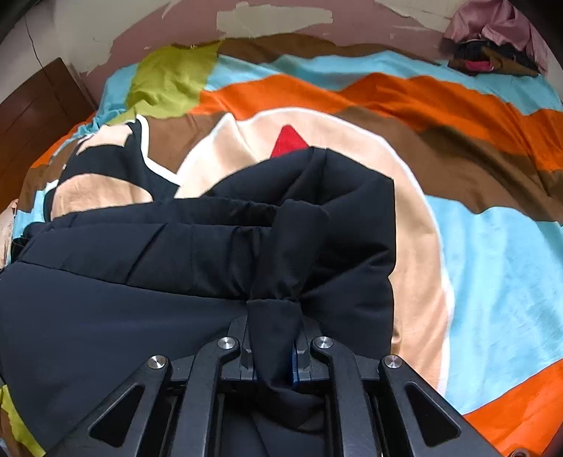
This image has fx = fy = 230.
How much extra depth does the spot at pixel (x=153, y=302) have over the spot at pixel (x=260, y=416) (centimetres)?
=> 4.0 centimeters.
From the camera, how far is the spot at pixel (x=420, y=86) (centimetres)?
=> 27.7 centimeters.
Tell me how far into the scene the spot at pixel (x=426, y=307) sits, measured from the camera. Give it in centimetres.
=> 14.0 centimeters.
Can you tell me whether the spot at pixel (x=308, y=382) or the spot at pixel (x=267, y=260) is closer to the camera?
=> The spot at pixel (x=308, y=382).
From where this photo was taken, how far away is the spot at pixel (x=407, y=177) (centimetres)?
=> 19.1 centimeters.
